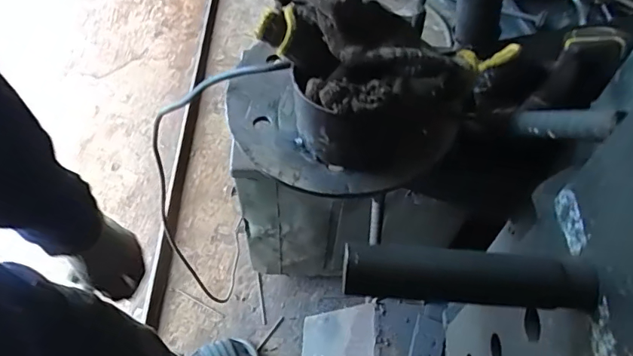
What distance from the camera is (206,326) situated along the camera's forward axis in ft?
3.896

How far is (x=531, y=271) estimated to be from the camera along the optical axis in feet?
0.975

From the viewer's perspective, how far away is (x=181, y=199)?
1409mm

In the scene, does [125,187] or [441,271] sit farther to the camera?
[125,187]

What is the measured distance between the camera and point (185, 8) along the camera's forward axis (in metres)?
1.933

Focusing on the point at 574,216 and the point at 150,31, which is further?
the point at 150,31

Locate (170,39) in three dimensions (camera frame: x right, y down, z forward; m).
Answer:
(-0.574, -0.544, 1.822)

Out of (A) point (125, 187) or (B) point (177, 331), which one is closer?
(B) point (177, 331)

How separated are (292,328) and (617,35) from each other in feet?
3.146

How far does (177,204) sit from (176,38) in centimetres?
75.8

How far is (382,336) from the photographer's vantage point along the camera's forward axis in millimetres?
933

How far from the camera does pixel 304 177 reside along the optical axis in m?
0.430

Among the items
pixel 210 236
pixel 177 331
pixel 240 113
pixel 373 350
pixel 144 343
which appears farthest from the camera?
pixel 210 236

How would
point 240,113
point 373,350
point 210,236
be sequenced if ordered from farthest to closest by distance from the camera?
point 210,236 → point 373,350 → point 240,113

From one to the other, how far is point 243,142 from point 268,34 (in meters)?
0.110

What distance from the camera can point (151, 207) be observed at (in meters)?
1.396

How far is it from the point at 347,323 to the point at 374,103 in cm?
74.8

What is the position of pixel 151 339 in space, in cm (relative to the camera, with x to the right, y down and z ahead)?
(-24.8, 24.3, 69.6)

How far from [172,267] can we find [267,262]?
0.305 metres

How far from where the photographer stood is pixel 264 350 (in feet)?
3.785

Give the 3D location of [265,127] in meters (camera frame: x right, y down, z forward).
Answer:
(-0.051, -0.050, 0.464)

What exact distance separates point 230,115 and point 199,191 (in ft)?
3.268

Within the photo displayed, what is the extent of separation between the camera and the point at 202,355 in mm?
1107
